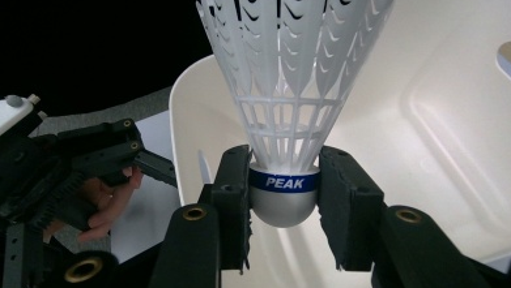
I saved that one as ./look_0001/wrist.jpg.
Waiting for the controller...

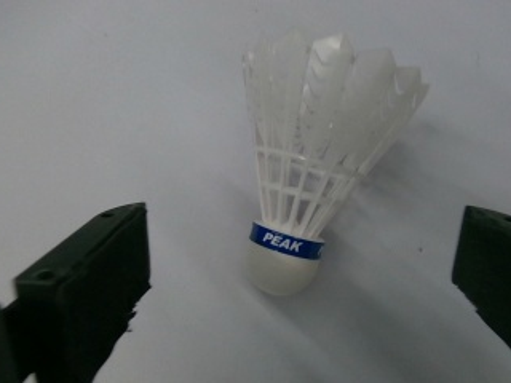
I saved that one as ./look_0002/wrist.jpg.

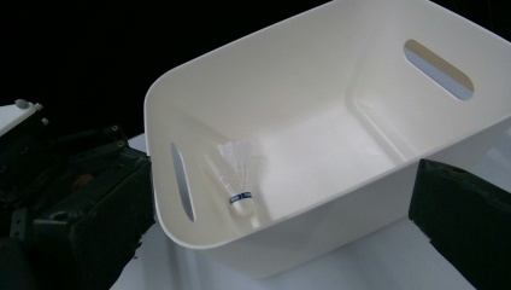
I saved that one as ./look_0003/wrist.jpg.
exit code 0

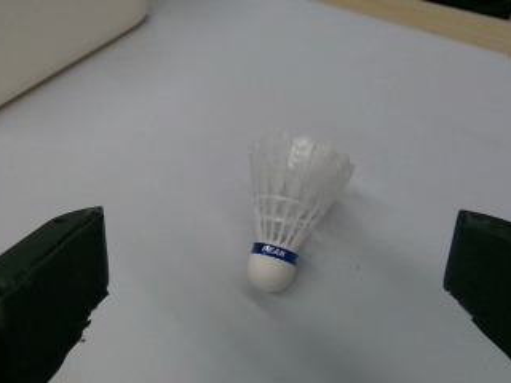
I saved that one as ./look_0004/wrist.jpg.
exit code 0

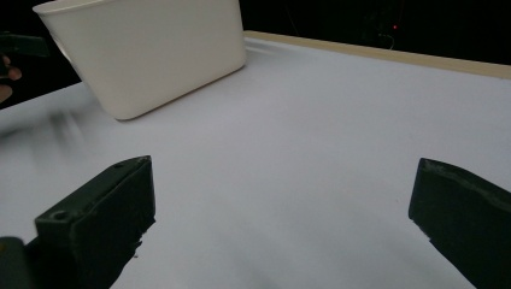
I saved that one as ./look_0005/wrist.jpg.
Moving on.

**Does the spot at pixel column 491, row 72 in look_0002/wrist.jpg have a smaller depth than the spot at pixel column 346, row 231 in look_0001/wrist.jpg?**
nope

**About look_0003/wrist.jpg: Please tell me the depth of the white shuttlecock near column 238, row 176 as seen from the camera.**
roughly 31.9cm

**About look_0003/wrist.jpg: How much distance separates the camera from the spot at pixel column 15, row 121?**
roughly 18.3cm

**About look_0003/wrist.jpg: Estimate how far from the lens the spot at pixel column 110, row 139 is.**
roughly 24.3cm

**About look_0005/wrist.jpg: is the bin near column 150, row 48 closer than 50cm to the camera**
yep

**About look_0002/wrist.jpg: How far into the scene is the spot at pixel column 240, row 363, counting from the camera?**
roughly 12.3cm

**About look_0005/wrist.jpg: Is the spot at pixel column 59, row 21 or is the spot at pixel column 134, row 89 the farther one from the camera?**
the spot at pixel column 134, row 89

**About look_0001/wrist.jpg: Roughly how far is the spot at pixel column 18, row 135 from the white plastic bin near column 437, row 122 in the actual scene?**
roughly 35.8cm

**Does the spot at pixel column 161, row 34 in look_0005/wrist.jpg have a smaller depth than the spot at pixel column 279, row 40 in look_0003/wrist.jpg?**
nope

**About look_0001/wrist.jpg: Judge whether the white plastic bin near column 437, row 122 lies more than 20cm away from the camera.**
yep

